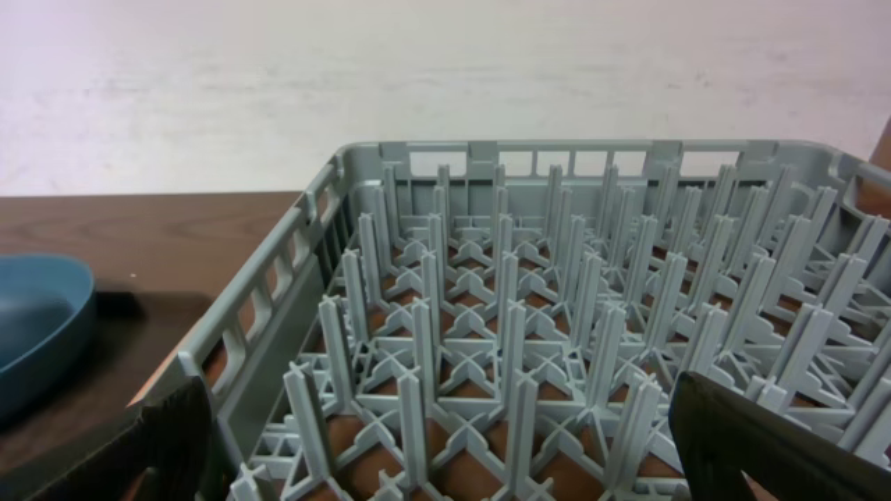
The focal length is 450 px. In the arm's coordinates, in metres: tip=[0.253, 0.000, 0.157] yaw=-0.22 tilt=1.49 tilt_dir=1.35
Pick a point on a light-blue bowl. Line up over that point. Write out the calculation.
Light-blue bowl: pixel (48, 285)
Going straight down, the gripper lands: below the image
Error right in the image ≈ -0.349 m
Error up in the image ≈ 0.255 m
Image right, in the arm's axes = (cos(yaw), sin(yaw)) = (cos(-0.22), sin(-0.22)) = (0.976, -0.218)
Image up, in the arm's axes = (-sin(yaw), cos(yaw)) = (0.218, 0.976)
Move = error right × image right + error up × image up = -0.349 × (0.976, -0.218) + 0.255 × (0.218, 0.976) = (-0.285, 0.325) m
New position = tip + move = (0.253, 0.000) + (-0.285, 0.325) = (-0.032, 0.325) m
Length of the move = √((-0.285)² + 0.325²) = 0.432 m
Lined up before moving (within 0.02 m)? 0.432 ≥ 0.02, so no
